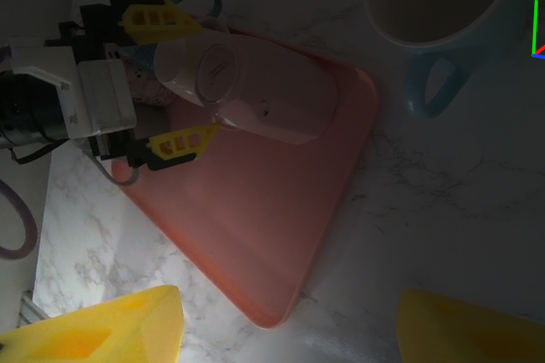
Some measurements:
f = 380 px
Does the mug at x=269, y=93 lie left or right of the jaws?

Confirmed: left.

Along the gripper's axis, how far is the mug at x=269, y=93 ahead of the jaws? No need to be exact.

Still 220 mm.

